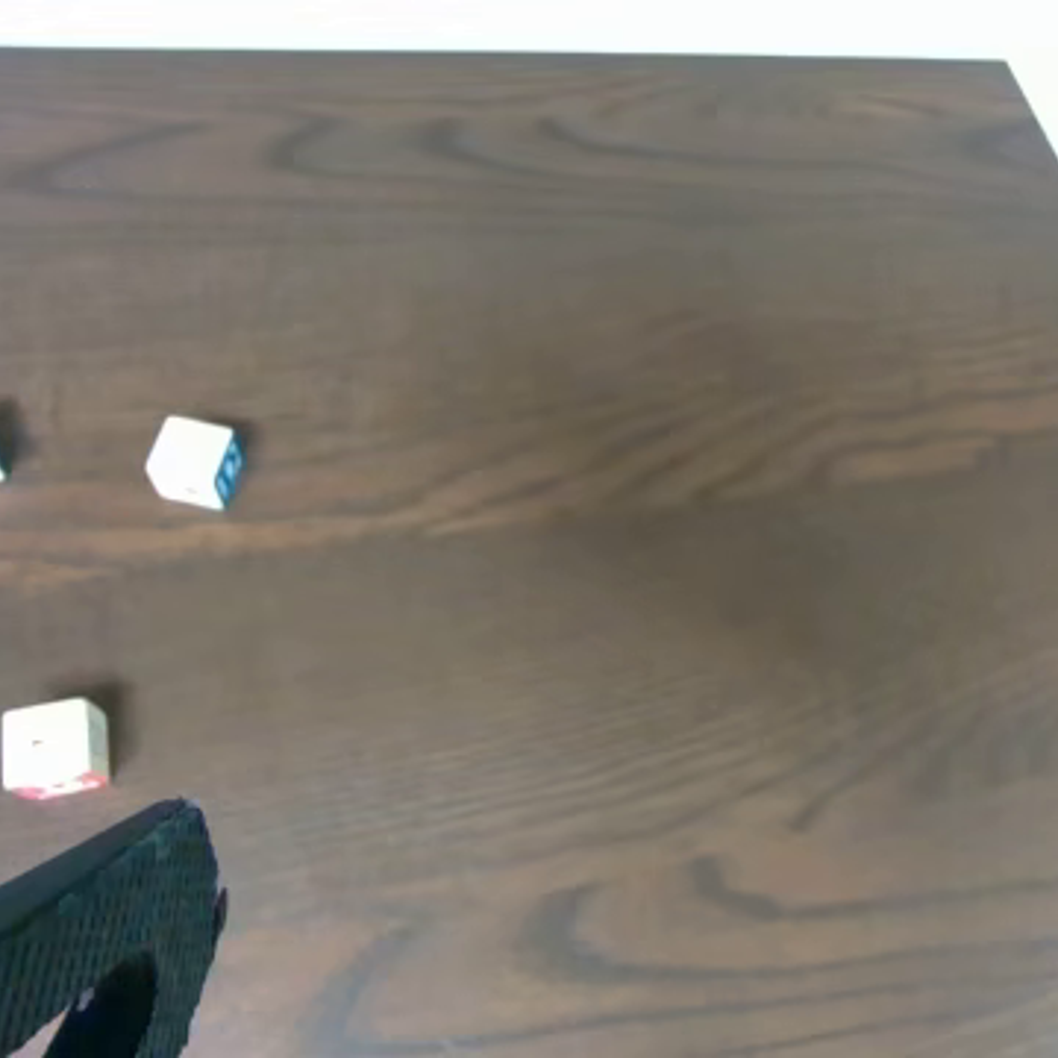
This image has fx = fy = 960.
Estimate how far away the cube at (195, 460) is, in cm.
45.0
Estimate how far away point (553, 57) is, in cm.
64.8
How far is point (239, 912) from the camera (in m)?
0.392
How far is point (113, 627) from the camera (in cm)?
43.0
